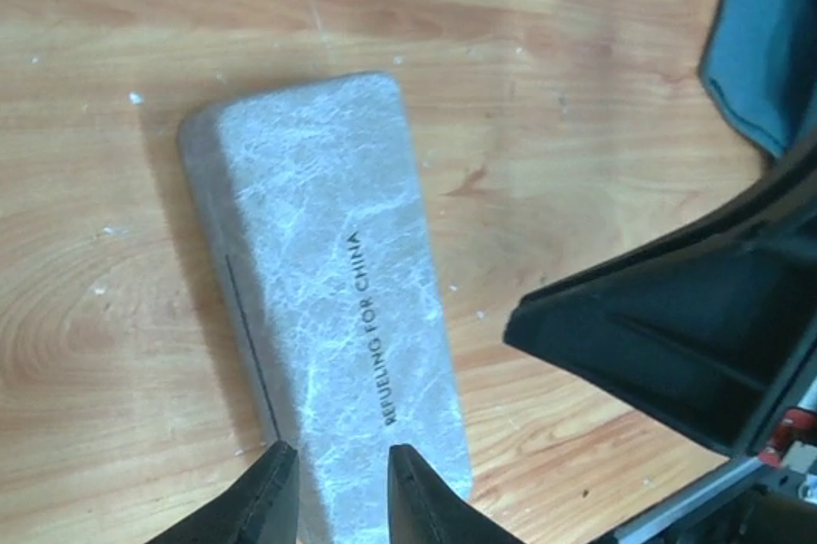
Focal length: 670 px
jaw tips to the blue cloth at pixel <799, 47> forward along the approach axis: 0.340 m
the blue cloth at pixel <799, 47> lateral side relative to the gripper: right
